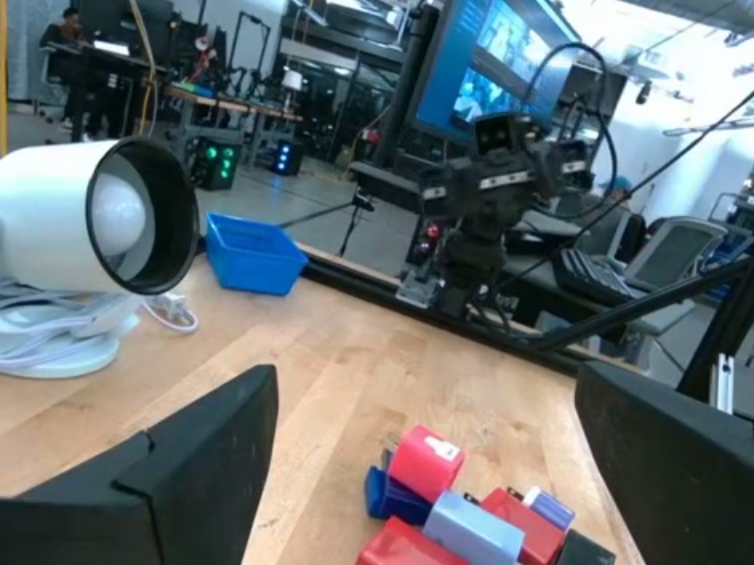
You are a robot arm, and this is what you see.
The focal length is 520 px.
<question>Gripper needs clearance from the light blue plug block at (x=463, y=527). Right or left? Answer in JSON.</question>
<answer>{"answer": "left"}</answer>
<question>Would the red cube at (x=399, y=551) be close enough for the gripper fingertips to reach if they can move at most 0.11 m in a straight line? Answer in JSON.</question>
<answer>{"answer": false}</answer>
